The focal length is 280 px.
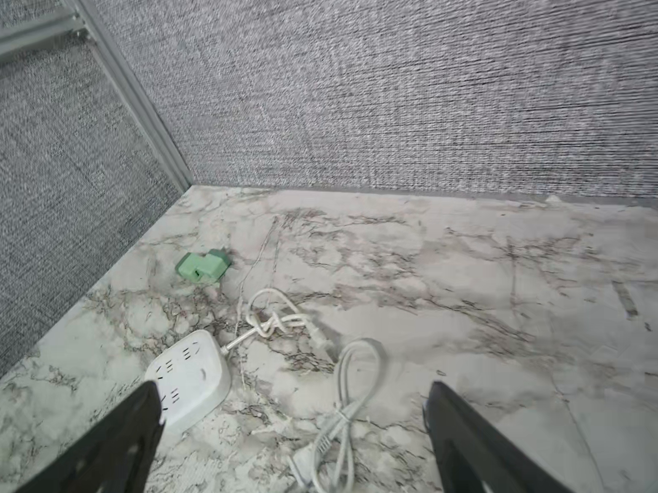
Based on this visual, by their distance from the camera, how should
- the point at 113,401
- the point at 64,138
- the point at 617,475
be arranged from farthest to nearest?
1. the point at 64,138
2. the point at 113,401
3. the point at 617,475

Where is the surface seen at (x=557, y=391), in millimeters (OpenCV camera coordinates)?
(212, 127, 295)

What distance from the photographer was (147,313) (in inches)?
18.84

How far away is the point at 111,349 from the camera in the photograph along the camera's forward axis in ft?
1.448

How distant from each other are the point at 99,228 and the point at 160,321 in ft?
1.044

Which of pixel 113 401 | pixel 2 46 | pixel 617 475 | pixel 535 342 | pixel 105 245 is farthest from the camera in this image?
pixel 105 245

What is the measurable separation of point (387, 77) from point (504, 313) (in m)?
0.340

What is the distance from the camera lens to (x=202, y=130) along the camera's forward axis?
2.116 feet

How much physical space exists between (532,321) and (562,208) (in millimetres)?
186

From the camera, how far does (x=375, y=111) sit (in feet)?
1.560

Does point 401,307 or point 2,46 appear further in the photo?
point 2,46

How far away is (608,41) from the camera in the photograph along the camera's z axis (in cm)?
33.6

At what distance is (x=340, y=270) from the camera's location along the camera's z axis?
0.452 m

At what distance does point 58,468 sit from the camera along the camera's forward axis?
0.056m

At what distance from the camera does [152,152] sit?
0.706 meters

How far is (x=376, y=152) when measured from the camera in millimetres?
529

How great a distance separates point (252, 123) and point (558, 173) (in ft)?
1.750

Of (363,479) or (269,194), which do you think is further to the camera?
(269,194)

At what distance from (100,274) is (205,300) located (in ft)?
1.137

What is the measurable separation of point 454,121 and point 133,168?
2.361 feet

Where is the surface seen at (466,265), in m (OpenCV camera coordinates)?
(0.183, 0.023, 0.409)

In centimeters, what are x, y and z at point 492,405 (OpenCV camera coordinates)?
(15.5, 14.3, 29.7)

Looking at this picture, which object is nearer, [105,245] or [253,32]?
[253,32]
